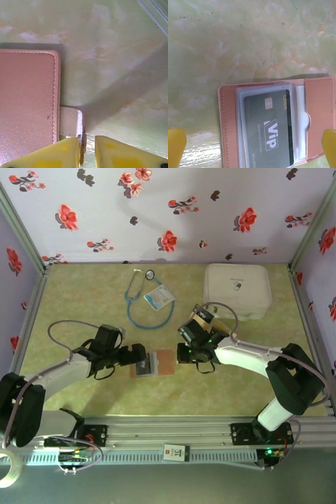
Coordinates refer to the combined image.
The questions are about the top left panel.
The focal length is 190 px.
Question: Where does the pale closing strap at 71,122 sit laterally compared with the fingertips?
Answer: Probably 1.0 centimeters left.

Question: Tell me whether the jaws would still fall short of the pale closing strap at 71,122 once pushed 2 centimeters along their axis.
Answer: yes

